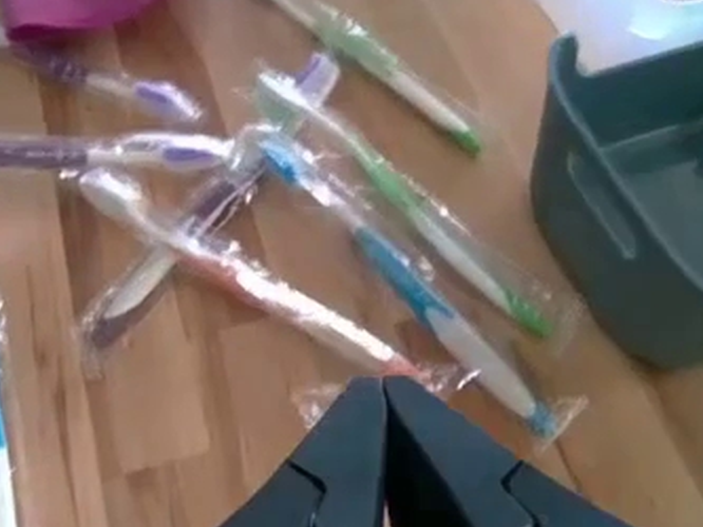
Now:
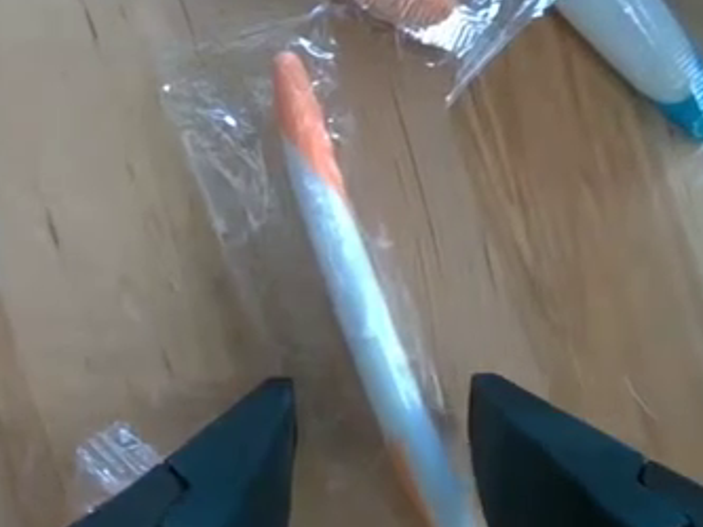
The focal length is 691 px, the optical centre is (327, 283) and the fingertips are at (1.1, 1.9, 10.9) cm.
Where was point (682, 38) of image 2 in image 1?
[528, 391]
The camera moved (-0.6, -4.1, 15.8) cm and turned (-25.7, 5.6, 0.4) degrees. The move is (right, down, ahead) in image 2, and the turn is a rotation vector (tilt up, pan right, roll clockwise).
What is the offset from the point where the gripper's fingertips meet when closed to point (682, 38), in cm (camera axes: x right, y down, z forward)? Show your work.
Same point in image 1: (528, 391)
Lens distortion: small
Corrected for the turn = (528, 391) rotated by (25.7, -5.6, -0.4) degrees = (460, 74)
Parallax in x = 460 - 682 = -222 px
Pixels from centre = 460 - 327 = 133 px
Depth = (focal length × move right - pixels from centre × move ahead) / parallax = (691 × (-0.6) - 133 × 15.8) / (-222) = (-414.6 - 2101.4) / (-222) = -2516 / (-222) = 11.3 cm
Right of the camera = (x - centre x) × depth / focal length = (682 - 327) × 11.3 / 691 = 5.8 cm
Down from the camera = (y - centre y) × depth / focal length = (38 - 283) × 11.3 / 691 = -4.0 cm
From the fingertips = (right, down, depth) - fingertips = (5.8, -4.0, 11.3) - (1.1, 1.9, 10.9) = (4.7, -5.9, 0.4) cm
Between the fingers? no
